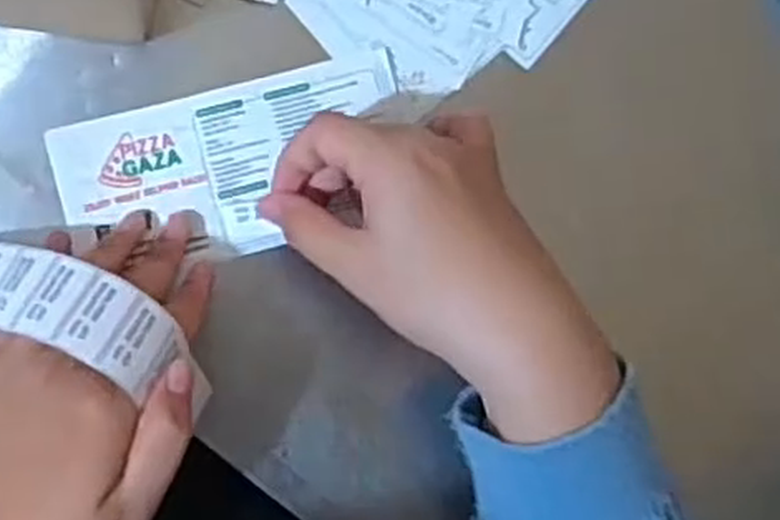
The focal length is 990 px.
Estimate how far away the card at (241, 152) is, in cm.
42.8
